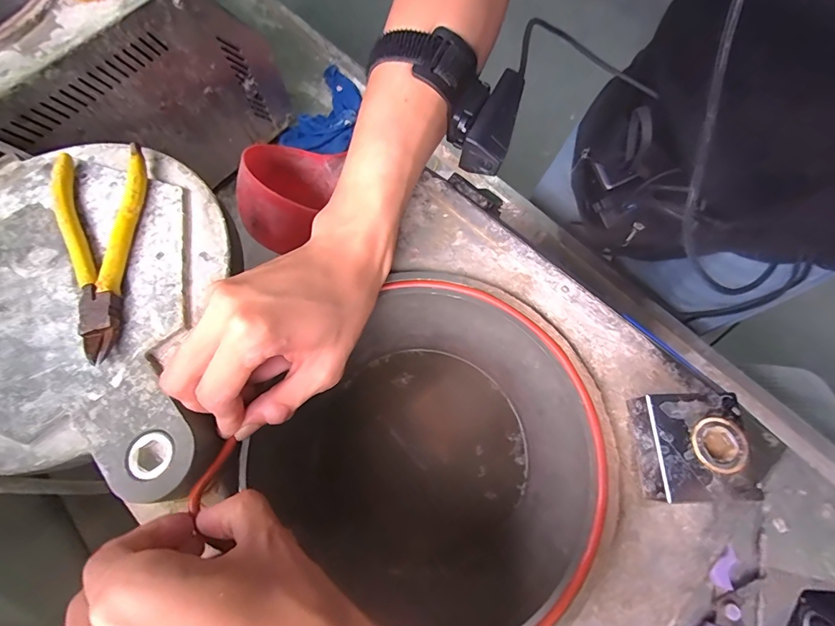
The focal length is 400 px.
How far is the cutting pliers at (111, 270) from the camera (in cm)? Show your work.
Edge pixels: (66, 153), (94, 365)
Physical size across the view ≈ 13.4 cm
Apparent size = √((94 - 66)² + (365 - 153)²) = 214 px
Depth = focal length × physical size / apparent size = 400 × 13.4 / 214 = 25.0 cm
